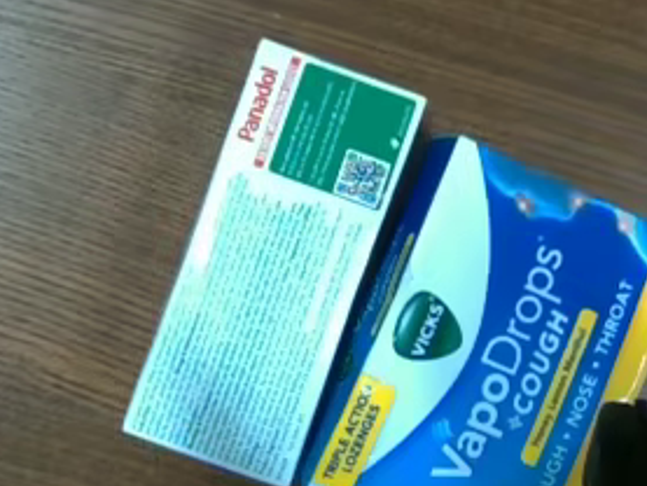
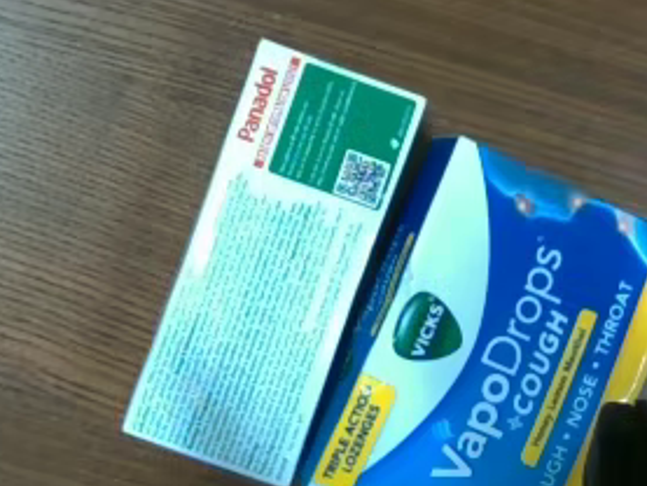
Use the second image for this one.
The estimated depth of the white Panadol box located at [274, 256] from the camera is 22 cm.
